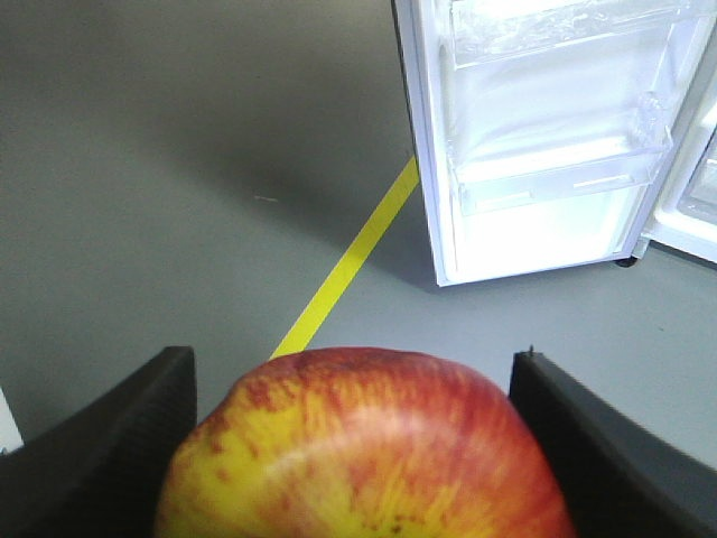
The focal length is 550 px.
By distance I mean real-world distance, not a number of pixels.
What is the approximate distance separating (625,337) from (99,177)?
1.405 m

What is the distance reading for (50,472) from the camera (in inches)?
2.81

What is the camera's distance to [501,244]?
40.28 inches

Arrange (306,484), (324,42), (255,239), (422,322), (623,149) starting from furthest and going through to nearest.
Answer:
(324,42), (255,239), (422,322), (623,149), (306,484)

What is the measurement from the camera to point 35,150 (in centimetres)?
171.0

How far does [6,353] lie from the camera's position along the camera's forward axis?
1322mm

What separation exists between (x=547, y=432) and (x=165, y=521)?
0.216 feet

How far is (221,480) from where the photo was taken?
82 millimetres

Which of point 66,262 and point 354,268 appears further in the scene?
point 66,262

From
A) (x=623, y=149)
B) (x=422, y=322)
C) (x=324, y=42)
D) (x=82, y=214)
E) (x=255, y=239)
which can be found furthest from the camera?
(x=324, y=42)

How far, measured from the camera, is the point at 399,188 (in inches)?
53.73

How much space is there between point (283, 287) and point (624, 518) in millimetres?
1221

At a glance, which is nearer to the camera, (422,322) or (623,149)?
(623,149)

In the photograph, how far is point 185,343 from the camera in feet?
4.090

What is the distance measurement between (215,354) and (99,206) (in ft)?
2.005

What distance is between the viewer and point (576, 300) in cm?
113.0

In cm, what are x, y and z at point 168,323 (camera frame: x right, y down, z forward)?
(-44.1, 17.3, 128.3)

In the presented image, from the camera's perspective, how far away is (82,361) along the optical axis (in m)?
1.272

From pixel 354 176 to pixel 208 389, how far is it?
618 millimetres

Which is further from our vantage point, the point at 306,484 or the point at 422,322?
the point at 422,322

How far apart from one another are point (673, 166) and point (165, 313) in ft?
3.561

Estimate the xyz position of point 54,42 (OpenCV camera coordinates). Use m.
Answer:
(-1.105, -0.748, 2.025)

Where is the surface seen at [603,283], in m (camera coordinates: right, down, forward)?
(0.497, 0.071, 1.140)
